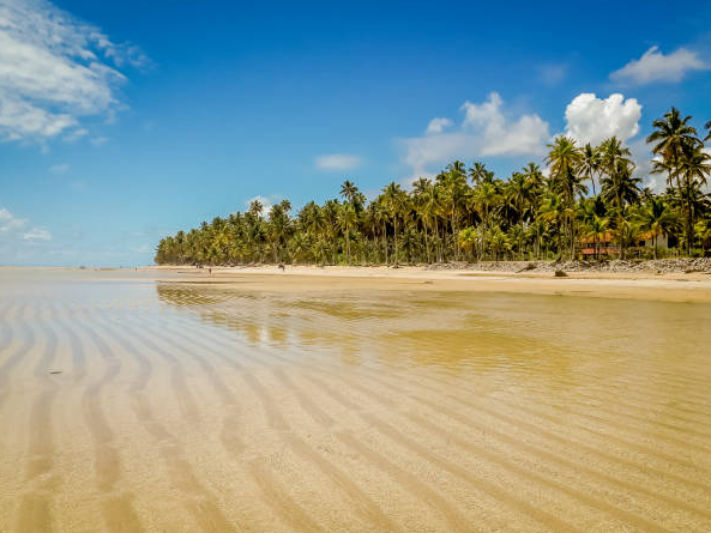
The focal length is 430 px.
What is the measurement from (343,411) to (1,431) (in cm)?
333

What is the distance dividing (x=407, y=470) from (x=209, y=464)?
1.57 metres

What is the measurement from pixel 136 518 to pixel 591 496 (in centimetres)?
298

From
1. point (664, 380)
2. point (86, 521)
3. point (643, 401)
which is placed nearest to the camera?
point (86, 521)

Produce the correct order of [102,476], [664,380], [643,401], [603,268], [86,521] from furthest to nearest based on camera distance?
[603,268] → [664,380] → [643,401] → [102,476] → [86,521]

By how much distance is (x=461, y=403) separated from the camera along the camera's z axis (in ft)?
16.5

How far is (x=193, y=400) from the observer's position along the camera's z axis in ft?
16.8

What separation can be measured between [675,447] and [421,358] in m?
4.12

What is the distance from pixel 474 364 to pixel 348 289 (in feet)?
71.4

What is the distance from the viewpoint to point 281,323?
11.9 m

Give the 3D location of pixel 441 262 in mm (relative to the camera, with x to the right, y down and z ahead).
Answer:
(14118, -540, 70850)

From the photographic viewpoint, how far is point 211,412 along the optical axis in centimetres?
471

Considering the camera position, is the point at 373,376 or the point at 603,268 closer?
the point at 373,376

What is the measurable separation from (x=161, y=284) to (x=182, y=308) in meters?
21.3

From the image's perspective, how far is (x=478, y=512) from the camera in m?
2.75

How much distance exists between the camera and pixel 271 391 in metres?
5.53

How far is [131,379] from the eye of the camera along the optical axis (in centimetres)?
609

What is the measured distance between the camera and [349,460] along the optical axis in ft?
11.5

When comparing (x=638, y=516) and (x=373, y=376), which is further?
(x=373, y=376)

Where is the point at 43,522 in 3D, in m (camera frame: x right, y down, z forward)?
(-1.92, 1.58, 2.65)

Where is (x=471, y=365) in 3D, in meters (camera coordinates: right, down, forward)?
(1.86, 1.60, 6.93)

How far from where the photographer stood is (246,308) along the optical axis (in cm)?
1592

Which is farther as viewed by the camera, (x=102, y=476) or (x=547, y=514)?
(x=102, y=476)
